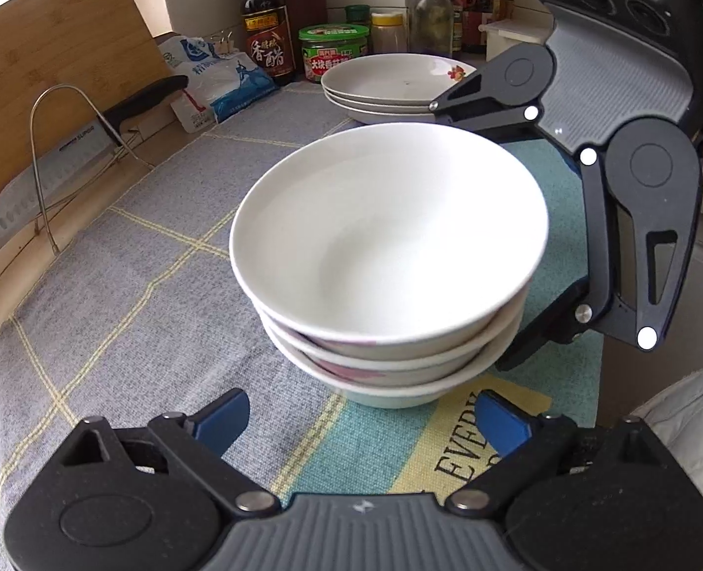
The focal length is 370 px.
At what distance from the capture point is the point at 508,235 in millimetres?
127

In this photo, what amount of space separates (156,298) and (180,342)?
0.045 m

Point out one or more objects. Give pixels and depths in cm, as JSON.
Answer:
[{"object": "printed cloth", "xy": [382, 443], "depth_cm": 15.6}, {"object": "towel", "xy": [136, 281], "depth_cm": 23.8}]

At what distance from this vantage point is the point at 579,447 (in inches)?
3.40

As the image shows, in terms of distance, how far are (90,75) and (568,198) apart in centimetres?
49.0

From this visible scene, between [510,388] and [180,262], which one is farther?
[180,262]

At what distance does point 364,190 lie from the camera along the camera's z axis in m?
0.168

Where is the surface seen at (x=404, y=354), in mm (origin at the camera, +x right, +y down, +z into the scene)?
(14, 18, 98)

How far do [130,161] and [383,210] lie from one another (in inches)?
15.03

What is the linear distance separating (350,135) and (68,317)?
0.242 meters

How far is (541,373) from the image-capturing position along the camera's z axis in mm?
170

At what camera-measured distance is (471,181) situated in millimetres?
147

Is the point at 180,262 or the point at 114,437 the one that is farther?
the point at 180,262

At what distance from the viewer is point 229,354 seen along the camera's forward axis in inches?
7.55

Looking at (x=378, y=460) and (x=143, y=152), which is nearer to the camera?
(x=378, y=460)

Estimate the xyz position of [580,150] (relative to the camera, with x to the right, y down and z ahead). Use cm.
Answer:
(9.3, -5.7, 12.4)

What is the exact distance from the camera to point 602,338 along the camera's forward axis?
0.588 ft

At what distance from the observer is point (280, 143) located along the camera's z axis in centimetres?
35.0
